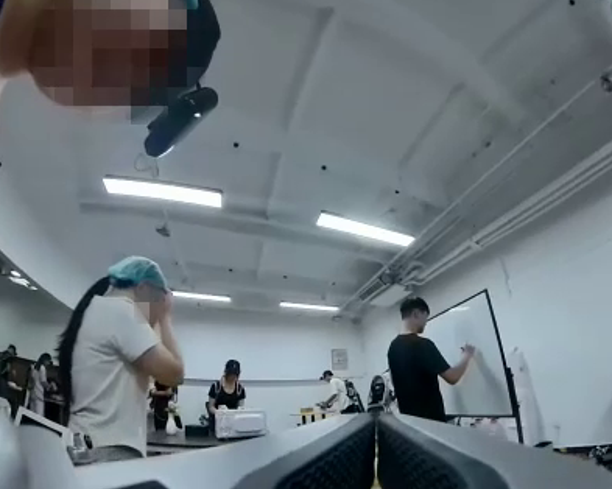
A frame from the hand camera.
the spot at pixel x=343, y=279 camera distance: 5.34 m
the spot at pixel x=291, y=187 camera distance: 3.50 m
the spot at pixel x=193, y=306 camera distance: 5.53 m
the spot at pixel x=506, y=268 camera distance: 2.52 m
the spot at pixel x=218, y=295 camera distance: 4.52 m
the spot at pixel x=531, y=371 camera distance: 1.70 m
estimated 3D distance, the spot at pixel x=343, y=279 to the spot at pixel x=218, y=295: 2.66 m
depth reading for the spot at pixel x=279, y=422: 4.48 m
